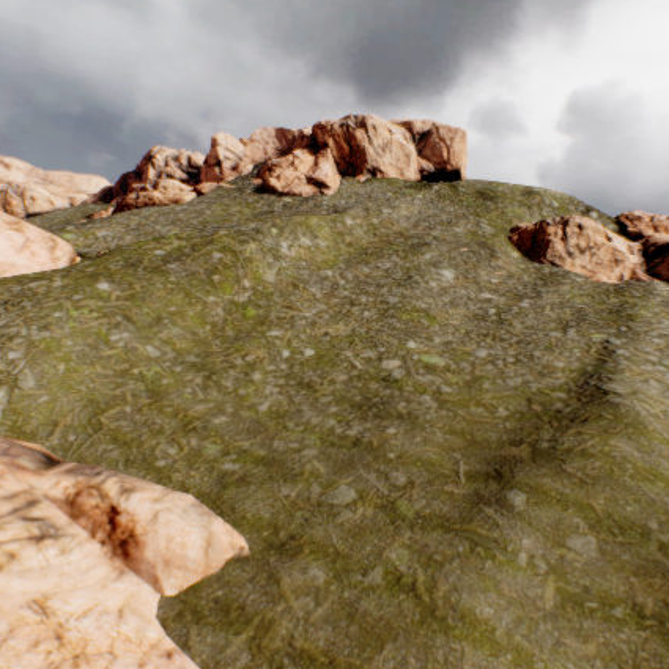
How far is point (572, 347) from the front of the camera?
106ft

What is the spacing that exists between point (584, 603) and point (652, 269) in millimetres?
45143

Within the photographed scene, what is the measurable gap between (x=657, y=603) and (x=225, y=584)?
12.8 m

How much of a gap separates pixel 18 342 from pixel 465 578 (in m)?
25.0

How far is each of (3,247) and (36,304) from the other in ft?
38.0

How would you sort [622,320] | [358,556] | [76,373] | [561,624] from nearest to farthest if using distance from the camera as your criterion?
[561,624], [358,556], [76,373], [622,320]

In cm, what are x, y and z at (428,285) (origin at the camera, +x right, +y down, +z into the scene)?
(853, -440, 4398)

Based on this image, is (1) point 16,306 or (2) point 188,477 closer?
(2) point 188,477

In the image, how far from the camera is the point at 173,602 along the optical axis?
1570cm

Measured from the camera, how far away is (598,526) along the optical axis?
16.8 meters

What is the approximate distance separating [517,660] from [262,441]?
14710mm

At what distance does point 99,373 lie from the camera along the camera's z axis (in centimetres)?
2828

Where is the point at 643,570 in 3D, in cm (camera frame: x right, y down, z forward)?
(967, 736, 1517)

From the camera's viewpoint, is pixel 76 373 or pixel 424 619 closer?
pixel 424 619

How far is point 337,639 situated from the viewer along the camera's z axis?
1367cm

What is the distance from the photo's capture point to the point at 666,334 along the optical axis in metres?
33.1

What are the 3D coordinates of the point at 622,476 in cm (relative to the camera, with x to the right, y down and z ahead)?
(1121, 548, 1874)

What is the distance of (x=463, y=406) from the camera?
86.4ft

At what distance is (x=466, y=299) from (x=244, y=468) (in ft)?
87.8

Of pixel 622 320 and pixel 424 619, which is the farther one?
pixel 622 320

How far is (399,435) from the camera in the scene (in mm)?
24067

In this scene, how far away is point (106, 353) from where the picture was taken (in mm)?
29791

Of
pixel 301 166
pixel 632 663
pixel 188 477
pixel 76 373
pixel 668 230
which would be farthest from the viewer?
pixel 301 166
